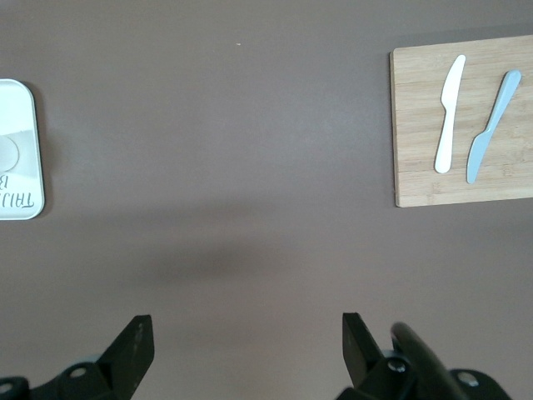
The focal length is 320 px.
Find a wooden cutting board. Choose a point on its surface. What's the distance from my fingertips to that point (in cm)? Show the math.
Where the fingertips would meet: pixel (247, 318), depth: about 16.4 cm
Wooden cutting board: pixel (419, 68), depth: about 47.2 cm
Forward = object depth - fingertip depth = 47.2 - 16.4 = 30.8 cm
Right of the fingertips: about 23.3 cm
Down from the fingertips: about -25.6 cm
Straight-line distance = sqrt(forward^2 + right^2 + down^2) = sqrt(30.8^2 + 23.3^2 + (-25.6)^2) = 46.3 cm
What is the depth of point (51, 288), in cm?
54.3
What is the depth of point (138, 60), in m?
0.495
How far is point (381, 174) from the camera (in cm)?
50.7
